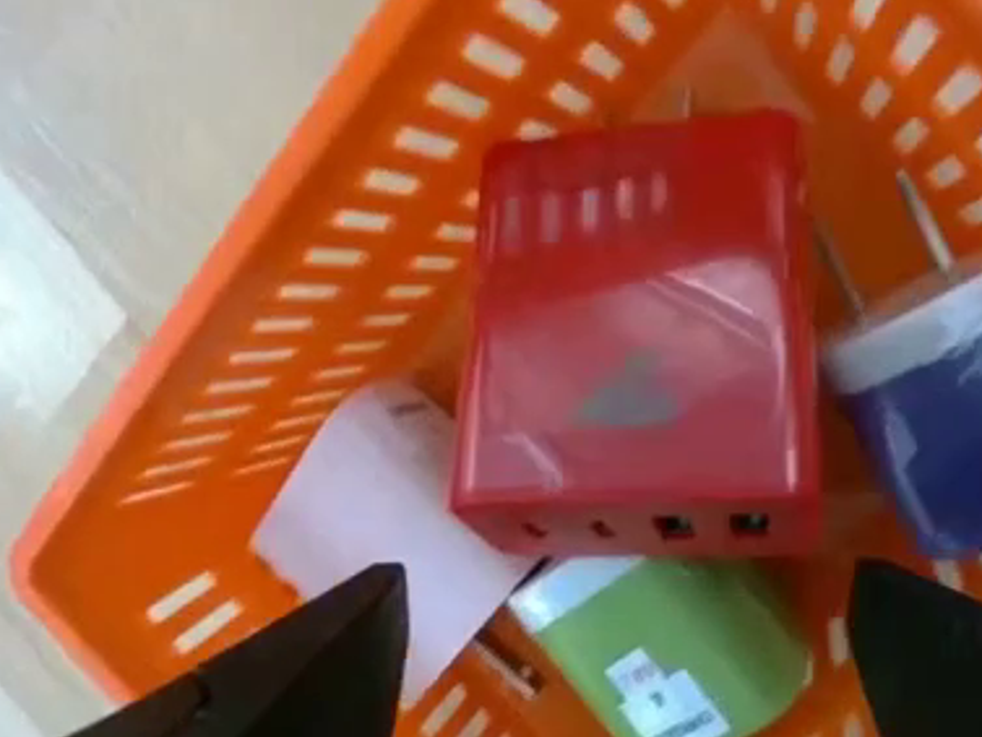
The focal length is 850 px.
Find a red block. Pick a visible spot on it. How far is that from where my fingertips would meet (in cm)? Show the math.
Where the fingertips would meet: at (642, 601), depth ≈ 10.9 cm
Red block: at (636, 332), depth ≈ 10.0 cm
Forward = object depth − fingertip depth = 10.0 − 10.9 = -0.9 cm
Right of the fingertips ≈ -0.1 cm
Down from the fingertips ≈ -3.3 cm
Distance = √(forward² + right² + down²) = √((-0.9)² + (-0.1)² + (-3.3)²) = 3.4 cm
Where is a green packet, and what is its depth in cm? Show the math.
Position in the image: (660, 654)
Opposite edges: (589, 705), (753, 568)
Size in pixels = √((753 − 589)² + (705 − 568)²) = 214 px
Physical size ≈ 3.5 cm
Depth = focal length × physical size / size in pixels = 850 × 3.5 / 214 = 13.9 cm
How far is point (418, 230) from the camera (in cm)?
12.7
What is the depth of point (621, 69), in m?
0.129
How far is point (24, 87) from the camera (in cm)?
17.4
